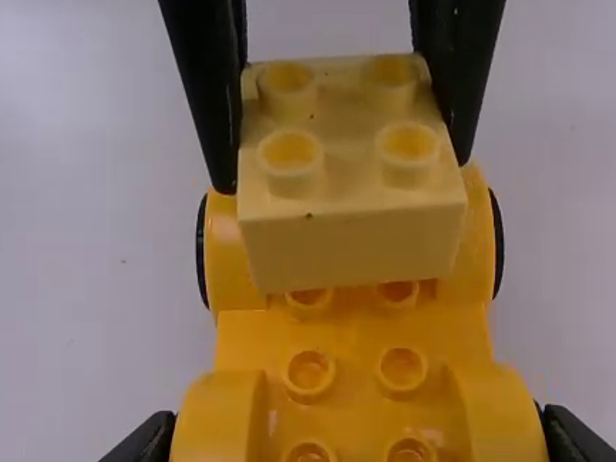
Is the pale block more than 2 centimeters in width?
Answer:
Yes
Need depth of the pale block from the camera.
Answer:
I'd say 8.3 centimeters.
